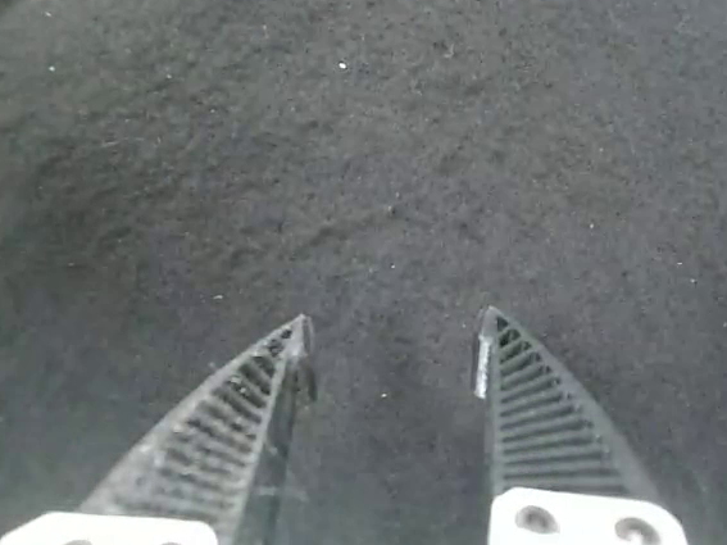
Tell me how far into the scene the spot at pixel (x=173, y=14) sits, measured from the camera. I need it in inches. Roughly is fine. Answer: 7 in
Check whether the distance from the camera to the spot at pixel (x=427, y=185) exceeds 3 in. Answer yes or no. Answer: yes
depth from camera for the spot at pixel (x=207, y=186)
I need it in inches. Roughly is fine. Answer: 6 in
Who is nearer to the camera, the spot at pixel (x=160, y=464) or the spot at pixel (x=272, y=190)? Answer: the spot at pixel (x=160, y=464)
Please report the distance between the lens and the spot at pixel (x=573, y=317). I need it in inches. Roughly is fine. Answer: 6 in
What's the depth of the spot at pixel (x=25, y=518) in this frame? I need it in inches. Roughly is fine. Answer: 6 in
